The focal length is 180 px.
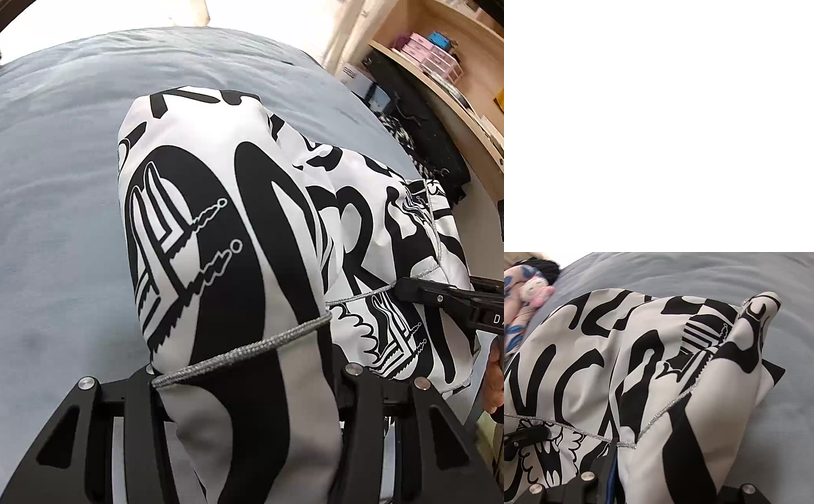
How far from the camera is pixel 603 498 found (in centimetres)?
6.1

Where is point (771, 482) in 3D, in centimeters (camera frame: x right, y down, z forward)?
(13.2, 11.2, 14.2)

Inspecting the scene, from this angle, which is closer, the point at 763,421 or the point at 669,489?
the point at 669,489

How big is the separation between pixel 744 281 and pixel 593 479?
41.3cm

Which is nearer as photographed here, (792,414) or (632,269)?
(792,414)

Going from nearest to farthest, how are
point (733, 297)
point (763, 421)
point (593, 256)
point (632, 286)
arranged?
point (763, 421) < point (733, 297) < point (632, 286) < point (593, 256)

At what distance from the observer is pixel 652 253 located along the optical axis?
0.504 metres

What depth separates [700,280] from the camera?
1.150 ft

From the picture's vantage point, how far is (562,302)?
1.934 feet

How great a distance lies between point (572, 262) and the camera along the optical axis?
2.995 feet

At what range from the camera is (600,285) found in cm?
51.8

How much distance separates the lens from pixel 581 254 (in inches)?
34.70

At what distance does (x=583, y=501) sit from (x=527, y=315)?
3.227 ft

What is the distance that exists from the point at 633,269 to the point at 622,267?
0.259ft

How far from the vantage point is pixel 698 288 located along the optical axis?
0.339 metres

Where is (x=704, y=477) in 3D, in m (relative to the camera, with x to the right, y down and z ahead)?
(0.017, 0.035, 0.054)

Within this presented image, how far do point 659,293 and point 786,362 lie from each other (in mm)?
301

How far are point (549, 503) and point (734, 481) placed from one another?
0.186 m

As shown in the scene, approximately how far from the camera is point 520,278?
0.612 metres

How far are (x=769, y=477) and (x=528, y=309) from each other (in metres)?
1.084

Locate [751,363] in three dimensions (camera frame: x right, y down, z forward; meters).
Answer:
(0.038, -0.007, 0.065)

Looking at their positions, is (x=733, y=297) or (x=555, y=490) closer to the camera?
(x=555, y=490)

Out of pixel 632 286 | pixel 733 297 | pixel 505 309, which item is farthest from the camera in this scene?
pixel 505 309
